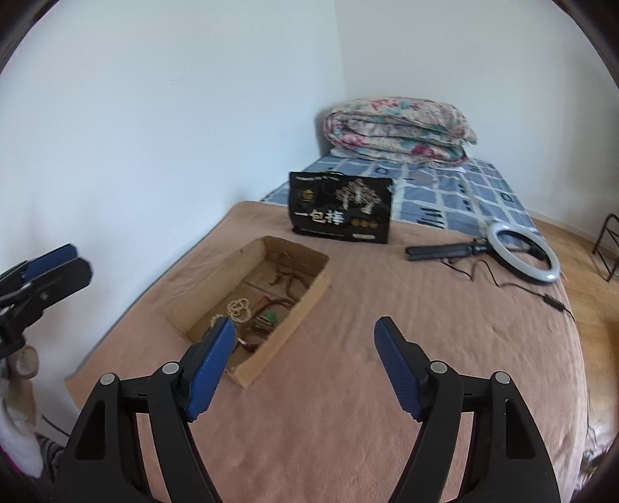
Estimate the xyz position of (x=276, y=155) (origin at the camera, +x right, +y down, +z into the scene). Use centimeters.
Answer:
(-10.6, -39.0, 84.9)

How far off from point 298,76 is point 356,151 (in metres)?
0.459

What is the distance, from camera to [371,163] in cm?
103.7

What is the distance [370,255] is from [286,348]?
26.8cm

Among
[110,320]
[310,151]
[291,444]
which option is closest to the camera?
[291,444]

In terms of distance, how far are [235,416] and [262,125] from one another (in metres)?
0.823

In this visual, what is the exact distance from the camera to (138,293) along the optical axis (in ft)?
1.531

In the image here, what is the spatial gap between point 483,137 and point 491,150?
9.6 cm

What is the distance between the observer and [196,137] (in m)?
0.520

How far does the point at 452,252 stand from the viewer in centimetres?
45.1

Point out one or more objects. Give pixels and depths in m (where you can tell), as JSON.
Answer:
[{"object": "white bead bracelet", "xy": [238, 308]}, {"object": "shallow cardboard box", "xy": [283, 331], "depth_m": 0.324}]

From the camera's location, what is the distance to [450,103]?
3.362ft

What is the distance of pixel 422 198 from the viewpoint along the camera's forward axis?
716 millimetres

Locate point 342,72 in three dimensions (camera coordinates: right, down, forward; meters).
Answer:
(0.244, -1.204, 1.192)

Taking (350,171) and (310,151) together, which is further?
(310,151)

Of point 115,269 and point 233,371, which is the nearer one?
point 233,371

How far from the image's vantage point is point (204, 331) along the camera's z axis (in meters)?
0.373

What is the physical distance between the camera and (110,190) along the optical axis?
35.4cm
